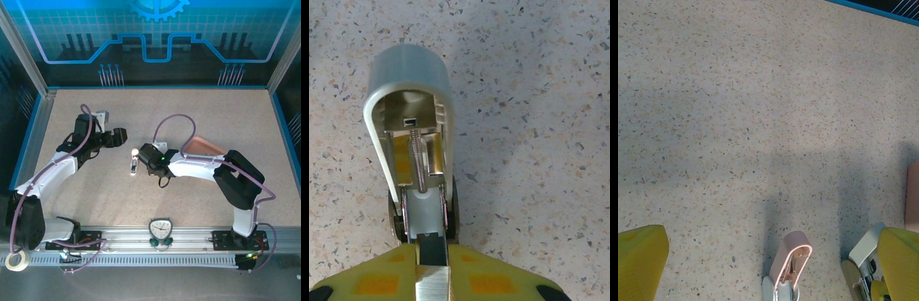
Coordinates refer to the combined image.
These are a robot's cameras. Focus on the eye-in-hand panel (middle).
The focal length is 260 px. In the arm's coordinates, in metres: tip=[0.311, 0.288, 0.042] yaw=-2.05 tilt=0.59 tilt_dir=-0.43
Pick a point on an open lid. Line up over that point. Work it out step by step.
Open lid: at (409, 106)
Going straight down, the gripper lands at: (433, 259)
Gap right in the image ≈ -0.005 m
Gap up in the image ≈ 0.047 m
Image right, in the arm's axes = (cos(yaw), sin(yaw)) = (cos(-2.05), sin(-2.05)) = (-0.461, -0.887)
Image up, in the arm's axes = (-sin(yaw), cos(yaw)) = (0.887, -0.461)
Move = gap right · image right + gap up · image up = -0.005 · (-0.461, -0.887) + 0.047 · (0.887, -0.461) = (0.044, -0.017) m
Goal = tip + move = (0.311, 0.288) + (0.044, -0.017) = (0.355, 0.271) m
Distance to move = √(0.044² + (-0.017)²) = 0.047 m
Already lined up (within 0.02 m)? 0.047 ≥ 0.02, so no
